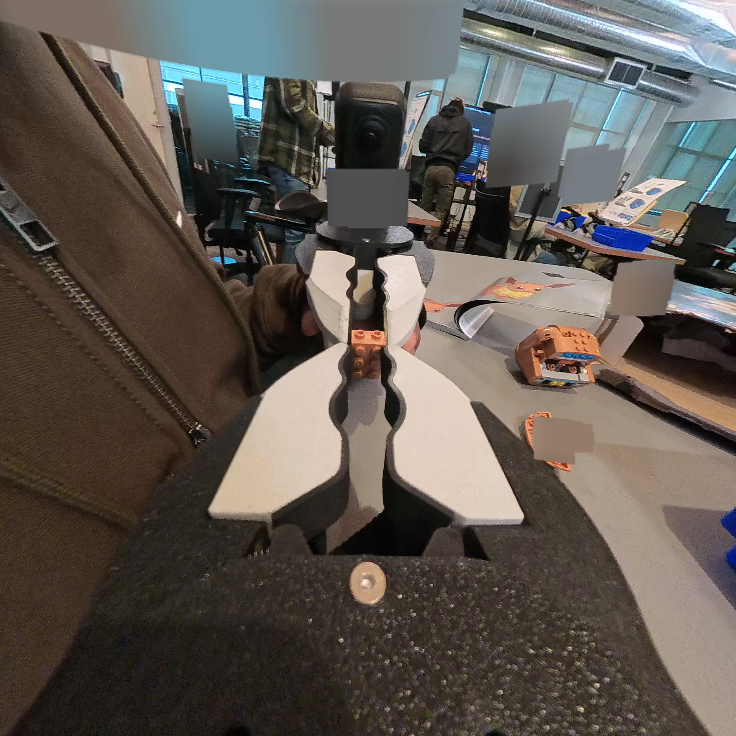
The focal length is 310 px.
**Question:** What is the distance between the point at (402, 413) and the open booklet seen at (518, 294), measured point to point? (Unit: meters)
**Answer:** around 0.338m

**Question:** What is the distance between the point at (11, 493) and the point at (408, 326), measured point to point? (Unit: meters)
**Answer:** around 0.153m

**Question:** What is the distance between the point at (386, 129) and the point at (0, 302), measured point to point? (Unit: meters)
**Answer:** around 0.207m

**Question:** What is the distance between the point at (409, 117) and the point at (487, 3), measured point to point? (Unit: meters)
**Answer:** around 3.656m

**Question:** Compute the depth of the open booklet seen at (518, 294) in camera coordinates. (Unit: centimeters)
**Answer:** around 36.6cm

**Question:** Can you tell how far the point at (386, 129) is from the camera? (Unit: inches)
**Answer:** around 7.7in

